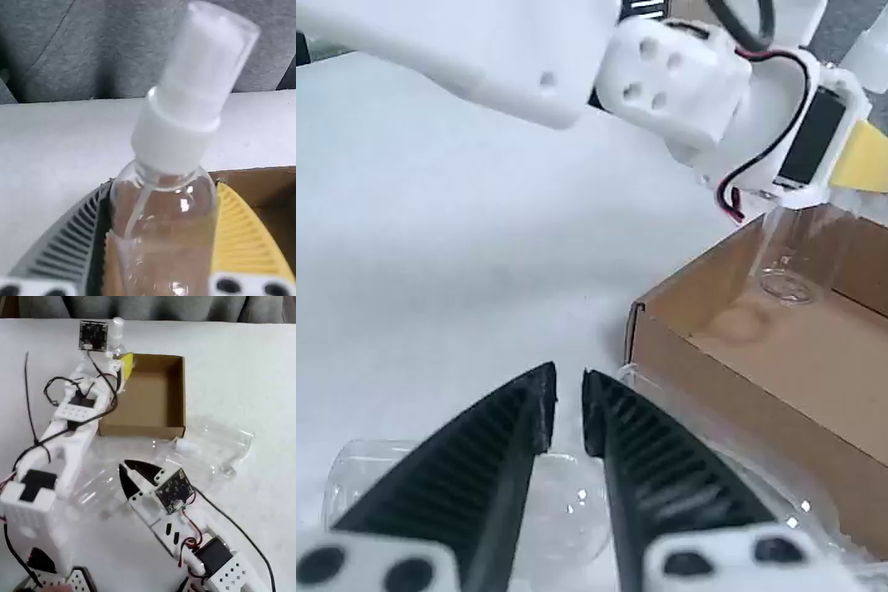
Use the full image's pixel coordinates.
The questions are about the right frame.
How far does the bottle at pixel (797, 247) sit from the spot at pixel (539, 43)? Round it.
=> 24cm
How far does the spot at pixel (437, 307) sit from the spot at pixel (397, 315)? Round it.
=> 2cm
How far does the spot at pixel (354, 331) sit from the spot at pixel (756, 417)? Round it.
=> 20cm
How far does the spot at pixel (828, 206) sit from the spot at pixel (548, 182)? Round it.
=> 20cm
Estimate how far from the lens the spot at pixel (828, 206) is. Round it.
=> 31cm
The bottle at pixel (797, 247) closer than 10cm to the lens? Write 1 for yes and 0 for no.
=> 0
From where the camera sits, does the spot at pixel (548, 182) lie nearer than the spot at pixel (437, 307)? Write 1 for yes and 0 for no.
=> 0
